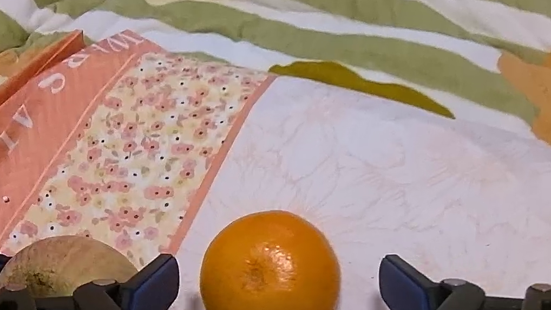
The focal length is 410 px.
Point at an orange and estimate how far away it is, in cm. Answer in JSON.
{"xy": [269, 279], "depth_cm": 15.2}
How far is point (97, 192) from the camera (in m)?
0.226
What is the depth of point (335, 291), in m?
0.159
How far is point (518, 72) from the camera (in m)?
0.512
